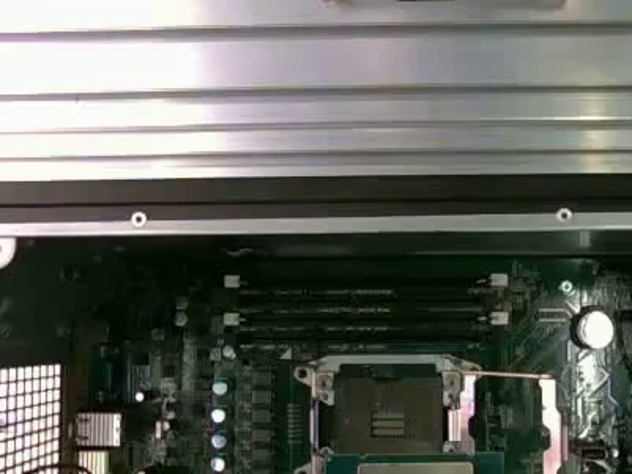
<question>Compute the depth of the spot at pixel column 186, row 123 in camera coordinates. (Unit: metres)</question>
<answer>Approx. 0.396 metres</answer>
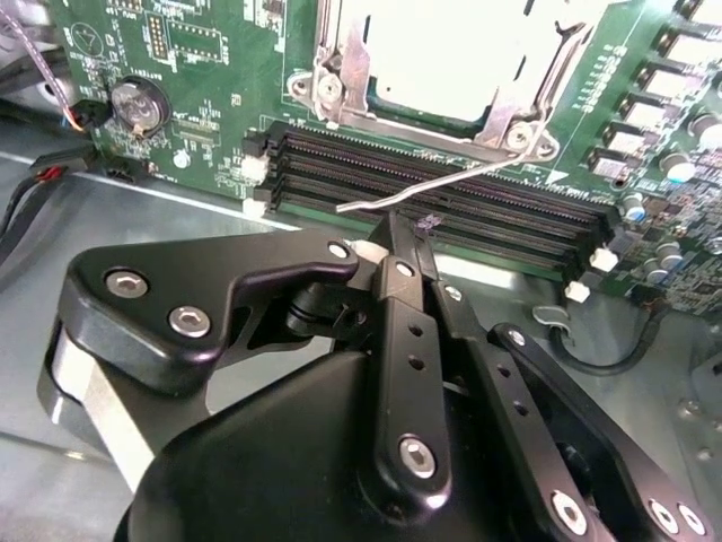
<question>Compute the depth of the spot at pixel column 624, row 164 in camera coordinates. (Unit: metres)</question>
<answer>Approx. 0.156 metres</answer>
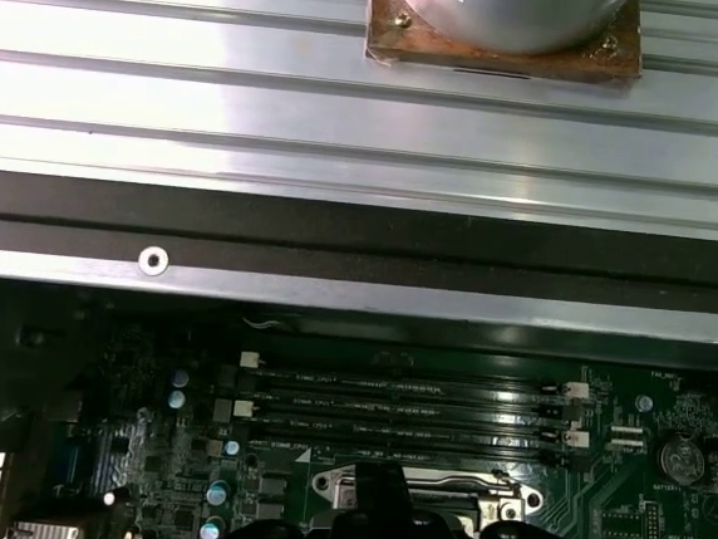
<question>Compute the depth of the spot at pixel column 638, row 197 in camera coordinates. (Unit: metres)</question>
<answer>Approx. 0.282 metres</answer>
